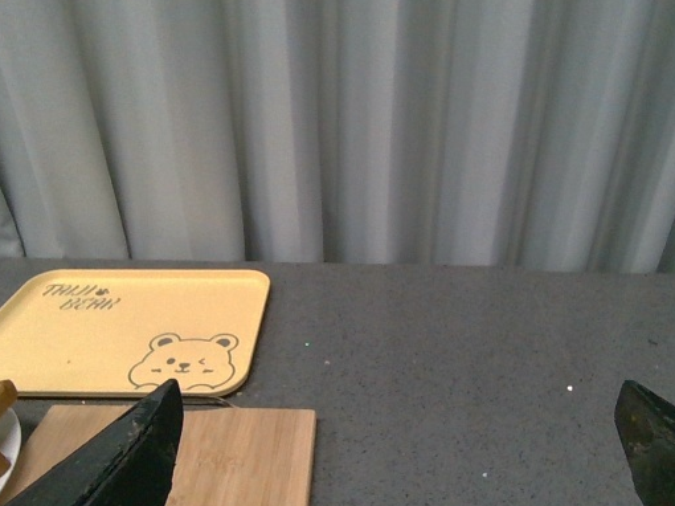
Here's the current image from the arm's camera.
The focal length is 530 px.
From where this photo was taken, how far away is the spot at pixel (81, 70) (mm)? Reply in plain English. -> The distance between the lens and the spot at pixel (81, 70) is 635 mm.
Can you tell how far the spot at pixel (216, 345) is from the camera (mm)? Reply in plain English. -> The spot at pixel (216, 345) sits 569 mm from the camera.
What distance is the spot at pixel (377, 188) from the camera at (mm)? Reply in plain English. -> The distance from the camera to the spot at pixel (377, 188) is 695 mm.
